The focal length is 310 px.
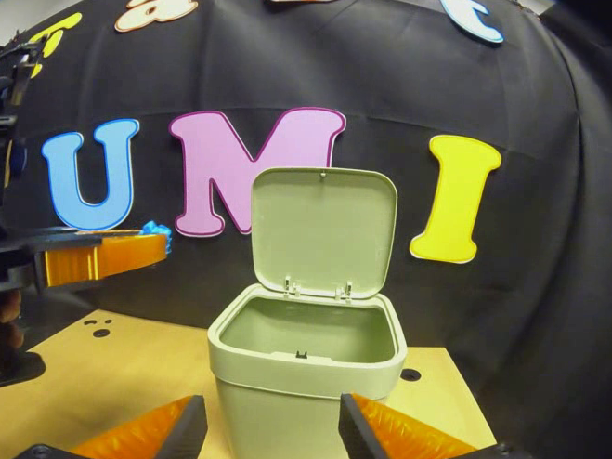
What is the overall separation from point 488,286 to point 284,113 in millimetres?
569

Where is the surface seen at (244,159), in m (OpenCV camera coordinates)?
(-0.110, -0.151, 0.536)

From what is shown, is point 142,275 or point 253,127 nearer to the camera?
point 253,127

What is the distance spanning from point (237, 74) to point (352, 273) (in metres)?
0.468

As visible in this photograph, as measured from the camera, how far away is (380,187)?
13.72 inches

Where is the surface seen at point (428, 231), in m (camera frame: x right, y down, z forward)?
(0.234, -0.002, 0.536)

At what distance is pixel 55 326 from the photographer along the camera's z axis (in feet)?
2.042

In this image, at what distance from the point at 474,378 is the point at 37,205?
131.0cm

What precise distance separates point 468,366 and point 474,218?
1.436ft

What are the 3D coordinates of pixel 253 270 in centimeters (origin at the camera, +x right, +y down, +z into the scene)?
(-11.0, 9.7, 60.6)

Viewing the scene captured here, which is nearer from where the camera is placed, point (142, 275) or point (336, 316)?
point (336, 316)

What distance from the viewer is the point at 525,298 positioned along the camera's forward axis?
54.5 centimetres

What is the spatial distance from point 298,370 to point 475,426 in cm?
43.5

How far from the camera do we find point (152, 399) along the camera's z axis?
42.4 cm

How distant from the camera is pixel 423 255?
552 millimetres

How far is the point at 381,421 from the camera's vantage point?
0.100m

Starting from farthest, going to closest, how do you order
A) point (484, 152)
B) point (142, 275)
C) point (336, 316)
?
point (142, 275), point (484, 152), point (336, 316)

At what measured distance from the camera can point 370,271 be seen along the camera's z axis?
382 millimetres

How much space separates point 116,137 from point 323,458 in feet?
2.470

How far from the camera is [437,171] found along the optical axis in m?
0.505

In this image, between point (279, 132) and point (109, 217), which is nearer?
point (279, 132)

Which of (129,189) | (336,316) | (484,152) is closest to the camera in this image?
(336,316)

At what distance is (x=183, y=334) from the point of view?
27.28 inches
